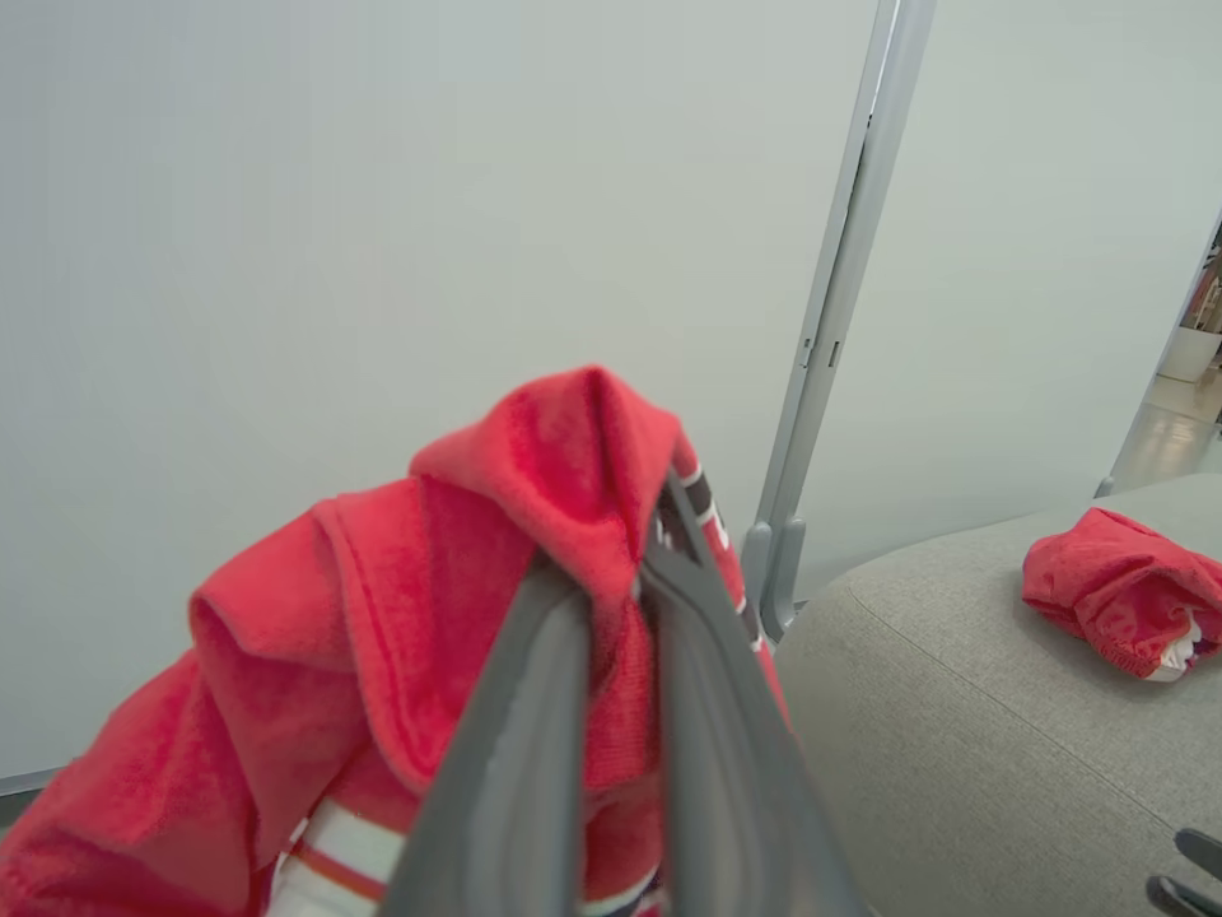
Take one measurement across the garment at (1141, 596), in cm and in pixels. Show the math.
Real size ≈ 9.3 cm
Opposite edges: (1111, 661), (1169, 540)
Size in pixels = √((1169 − 1111)² + (661 − 540)²) = 134 px
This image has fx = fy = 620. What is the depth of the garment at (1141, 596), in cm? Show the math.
Distance = focal length × real size ÷ size in pixels = 620 × 9.3 ÷ 134 = 43.0 cm
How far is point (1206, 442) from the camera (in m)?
3.135
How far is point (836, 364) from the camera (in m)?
0.816
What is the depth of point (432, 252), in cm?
52.7
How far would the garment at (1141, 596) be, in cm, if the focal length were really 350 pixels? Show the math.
Distance = focal length × real size ÷ size in pixels = 350 × 9.3 ÷ 134 = 24.3 cm
